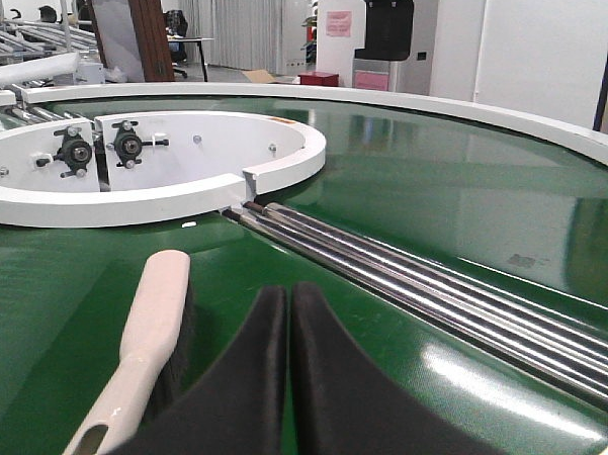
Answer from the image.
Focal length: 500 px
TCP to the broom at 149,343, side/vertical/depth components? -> Approximately 3.3 in left, 5.1 in down and 6.3 in forward.
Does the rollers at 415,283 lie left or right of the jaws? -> Right, judging by the image.
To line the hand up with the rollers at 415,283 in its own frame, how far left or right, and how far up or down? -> The sideways and vertical offset from the gripper's axis to the rollers at 415,283 is 5.3 in right and 7.5 in down.
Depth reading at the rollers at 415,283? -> 19.8 in.
